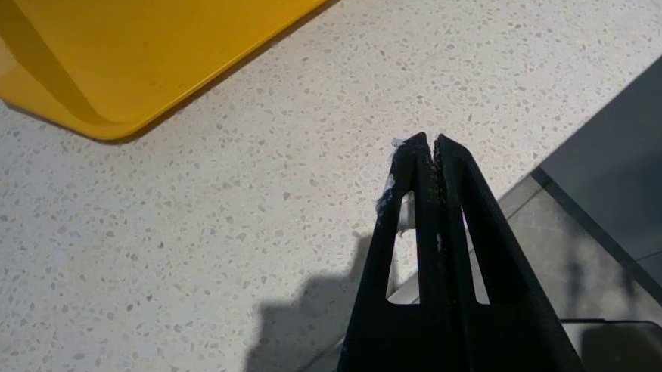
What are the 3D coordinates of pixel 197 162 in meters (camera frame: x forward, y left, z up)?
(0.306, 0.079, 0.014)

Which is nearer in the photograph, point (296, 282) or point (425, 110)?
point (296, 282)

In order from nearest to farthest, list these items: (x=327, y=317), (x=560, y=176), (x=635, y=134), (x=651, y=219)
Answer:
(x=327, y=317)
(x=635, y=134)
(x=651, y=219)
(x=560, y=176)

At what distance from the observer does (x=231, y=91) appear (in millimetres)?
318

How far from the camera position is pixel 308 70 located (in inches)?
12.54

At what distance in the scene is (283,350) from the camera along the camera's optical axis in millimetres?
267

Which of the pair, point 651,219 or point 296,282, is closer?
point 296,282

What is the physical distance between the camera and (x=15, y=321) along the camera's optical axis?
285mm

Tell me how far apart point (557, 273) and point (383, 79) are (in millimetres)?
927

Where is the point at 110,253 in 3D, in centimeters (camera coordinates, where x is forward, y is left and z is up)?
(29.3, 12.2, -3.8)

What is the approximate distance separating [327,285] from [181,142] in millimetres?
125

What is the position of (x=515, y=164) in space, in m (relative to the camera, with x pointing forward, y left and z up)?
(0.286, -0.111, 0.013)

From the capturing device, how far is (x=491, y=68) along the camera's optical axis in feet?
1.010

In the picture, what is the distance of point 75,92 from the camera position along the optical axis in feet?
1.060

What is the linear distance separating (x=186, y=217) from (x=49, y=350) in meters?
0.096

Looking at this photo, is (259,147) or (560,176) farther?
(560,176)

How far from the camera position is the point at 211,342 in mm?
272

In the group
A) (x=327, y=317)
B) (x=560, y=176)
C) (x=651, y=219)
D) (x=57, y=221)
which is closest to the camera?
(x=327, y=317)

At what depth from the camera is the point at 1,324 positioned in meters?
0.286

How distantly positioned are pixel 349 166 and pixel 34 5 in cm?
24.1

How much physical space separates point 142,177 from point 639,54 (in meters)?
0.323

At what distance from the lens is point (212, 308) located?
0.278 meters

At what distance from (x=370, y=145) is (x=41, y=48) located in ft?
0.720
